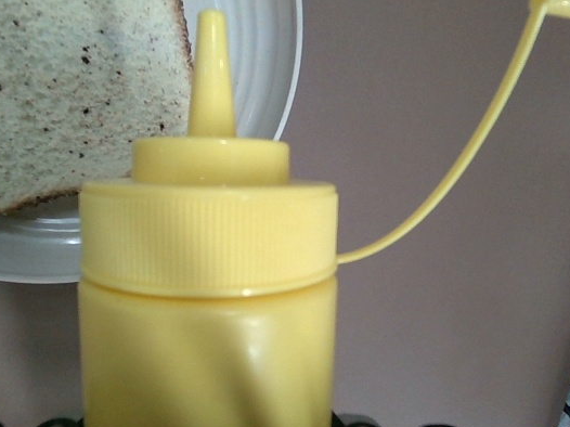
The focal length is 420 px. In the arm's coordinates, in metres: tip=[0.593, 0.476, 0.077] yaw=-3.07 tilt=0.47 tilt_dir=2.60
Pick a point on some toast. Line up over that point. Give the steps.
Toast: pixel (42, 80)
Going straight down, the gripper lands at: (173, 291)
Error right in the image ≈ -0.046 m
Error up in the image ≈ 0.113 m
Image right, in the arm's axes = (cos(yaw), sin(yaw)) = (cos(-3.07), sin(-3.07)) = (-0.997, -0.072)
Image up, in the arm's axes = (-sin(yaw), cos(yaw)) = (0.072, -0.997)
Move = error right × image right + error up × image up = -0.046 × (-0.997, -0.072) + 0.113 × (0.072, -0.997) = (0.054, -0.109) m
Goal = tip + move = (0.593, 0.476) + (0.054, -0.109) = (0.647, 0.367) m
Length of the move = √(0.054² + (-0.109)²) = 0.122 m
Lined up before the move (within 0.02 m)? 0.122 ≥ 0.02, so no
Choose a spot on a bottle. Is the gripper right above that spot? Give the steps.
Bottle: pixel (210, 331)
Going straight down, the gripper lands at: (173, 291)
Error right in the image ≈ -0.023 m (measured parallel to the ground, though from here the point appears right of the landing spot)
Error up in the image ≈ 0.075 m (measured parallel to the ground, though from here the point appears below the landing spot)
Image right, in the arm's axes = (cos(yaw), sin(yaw)) = (cos(-3.07), sin(-3.07)) = (-0.997, -0.072)
Image up, in the arm's axes = (-sin(yaw), cos(yaw)) = (0.072, -0.997)
Move = error right × image right + error up × image up = -0.023 × (-0.997, -0.072) + 0.075 × (0.072, -0.997) = (0.028, -0.073) m
Goal = tip + move = (0.593, 0.476) + (0.028, -0.073) = (0.621, 0.403) m
Length of the move = √(0.028² + (-0.073)²) = 0.078 m
Lined up (within 0.02 m)? 0.078 ≥ 0.02, so no
